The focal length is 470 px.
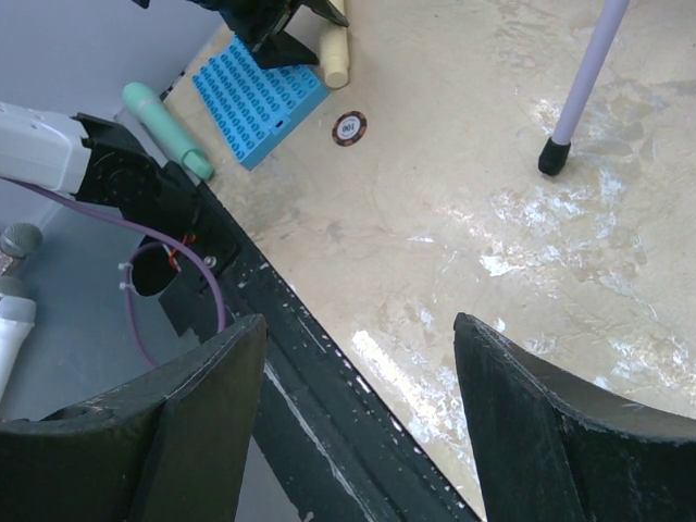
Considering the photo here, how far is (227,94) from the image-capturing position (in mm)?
584

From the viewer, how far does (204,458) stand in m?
0.095

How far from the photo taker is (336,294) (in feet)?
1.422

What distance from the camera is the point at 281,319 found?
17.83 inches

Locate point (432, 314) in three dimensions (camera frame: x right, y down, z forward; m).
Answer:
(0.068, 0.044, 0.381)

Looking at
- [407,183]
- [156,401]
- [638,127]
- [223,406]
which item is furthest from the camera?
[407,183]

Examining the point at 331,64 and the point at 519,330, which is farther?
the point at 331,64

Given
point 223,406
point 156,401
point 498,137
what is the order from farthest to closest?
point 498,137
point 223,406
point 156,401

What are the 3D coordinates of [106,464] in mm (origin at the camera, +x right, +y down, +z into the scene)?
(-32, 27, 62)

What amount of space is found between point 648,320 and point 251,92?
18.44 inches

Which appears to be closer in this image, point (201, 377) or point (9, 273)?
point (201, 377)

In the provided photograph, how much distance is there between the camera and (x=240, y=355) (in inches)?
4.67

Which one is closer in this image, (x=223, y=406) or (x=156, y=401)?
(x=156, y=401)

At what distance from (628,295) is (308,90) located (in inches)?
14.59

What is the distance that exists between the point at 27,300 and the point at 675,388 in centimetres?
74.2

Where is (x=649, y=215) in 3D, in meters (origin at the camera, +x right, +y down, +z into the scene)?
(0.211, -0.032, 0.322)

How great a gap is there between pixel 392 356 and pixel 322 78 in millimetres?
321

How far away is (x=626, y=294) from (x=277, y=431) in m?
0.297

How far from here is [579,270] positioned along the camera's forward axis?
33.5 cm

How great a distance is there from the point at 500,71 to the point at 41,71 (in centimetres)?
59.6

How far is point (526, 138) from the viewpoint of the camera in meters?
0.388

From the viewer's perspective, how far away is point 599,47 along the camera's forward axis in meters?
0.297

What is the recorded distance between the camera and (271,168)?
53.1 centimetres
